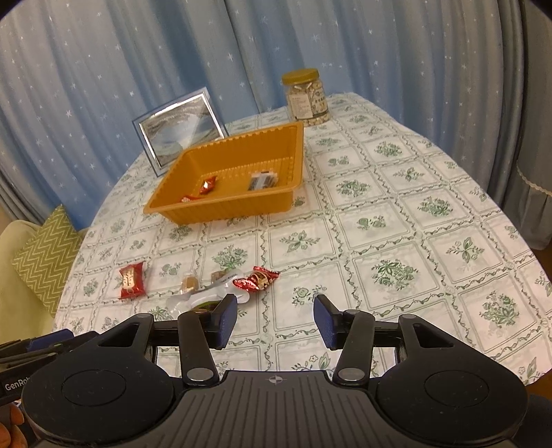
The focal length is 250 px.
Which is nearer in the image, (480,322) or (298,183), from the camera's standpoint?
(480,322)

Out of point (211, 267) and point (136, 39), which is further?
point (136, 39)

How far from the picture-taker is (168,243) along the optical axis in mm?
420

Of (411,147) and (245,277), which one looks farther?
(411,147)

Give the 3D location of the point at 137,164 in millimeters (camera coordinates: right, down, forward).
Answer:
(-462, -246, 752)

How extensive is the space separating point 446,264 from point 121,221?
0.623 meters

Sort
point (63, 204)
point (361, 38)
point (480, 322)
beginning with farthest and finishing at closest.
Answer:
point (63, 204), point (361, 38), point (480, 322)

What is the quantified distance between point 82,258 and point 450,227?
27.66 inches

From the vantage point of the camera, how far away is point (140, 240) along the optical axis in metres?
0.452

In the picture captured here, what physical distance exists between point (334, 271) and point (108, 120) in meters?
0.977

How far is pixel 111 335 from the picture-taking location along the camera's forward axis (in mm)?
69

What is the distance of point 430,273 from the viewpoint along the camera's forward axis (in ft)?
0.819

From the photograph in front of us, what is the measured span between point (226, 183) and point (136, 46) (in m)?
0.665

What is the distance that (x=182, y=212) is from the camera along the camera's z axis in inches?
15.92

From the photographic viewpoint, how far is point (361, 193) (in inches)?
14.86

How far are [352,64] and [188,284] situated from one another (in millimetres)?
850

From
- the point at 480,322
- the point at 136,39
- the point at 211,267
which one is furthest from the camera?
the point at 136,39

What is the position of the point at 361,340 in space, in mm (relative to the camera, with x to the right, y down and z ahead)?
(27, 32, 73)

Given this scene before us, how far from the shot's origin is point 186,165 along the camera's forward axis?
51.4 centimetres

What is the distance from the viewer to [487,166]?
94.7cm

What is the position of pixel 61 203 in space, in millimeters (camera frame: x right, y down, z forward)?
(-1073, -176, 958)

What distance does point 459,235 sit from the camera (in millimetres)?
268

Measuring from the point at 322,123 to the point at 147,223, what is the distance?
1.538 ft
